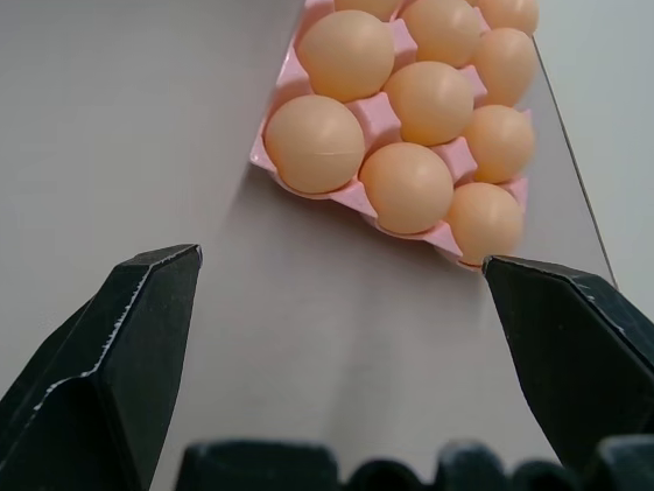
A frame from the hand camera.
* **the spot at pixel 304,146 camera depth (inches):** 6.8
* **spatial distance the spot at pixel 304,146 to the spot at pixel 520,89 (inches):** 5.5
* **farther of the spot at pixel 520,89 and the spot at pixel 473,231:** spot at pixel 520,89
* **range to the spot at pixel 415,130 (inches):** 8.2
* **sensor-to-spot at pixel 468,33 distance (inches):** 8.9
